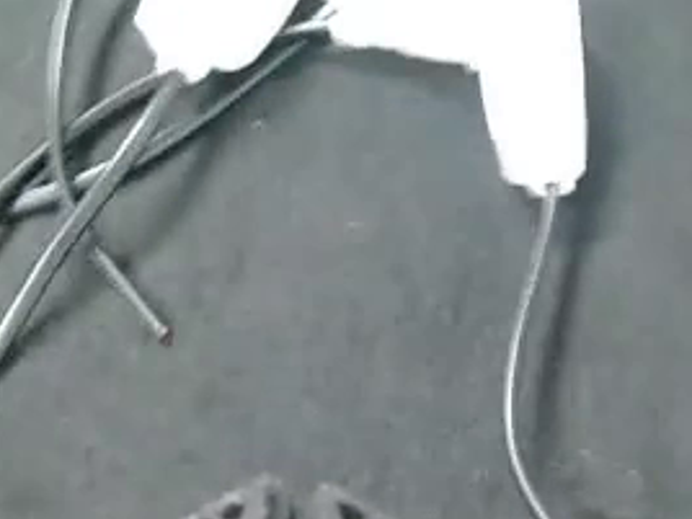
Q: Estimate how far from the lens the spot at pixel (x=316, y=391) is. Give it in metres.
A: 0.278
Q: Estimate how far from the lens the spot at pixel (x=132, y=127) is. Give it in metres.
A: 0.314
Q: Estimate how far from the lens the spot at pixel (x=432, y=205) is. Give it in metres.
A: 0.296
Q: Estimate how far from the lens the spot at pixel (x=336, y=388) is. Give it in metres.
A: 0.278
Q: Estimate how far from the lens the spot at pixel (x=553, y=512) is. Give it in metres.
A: 0.260
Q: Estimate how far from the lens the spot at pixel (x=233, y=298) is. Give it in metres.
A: 0.290
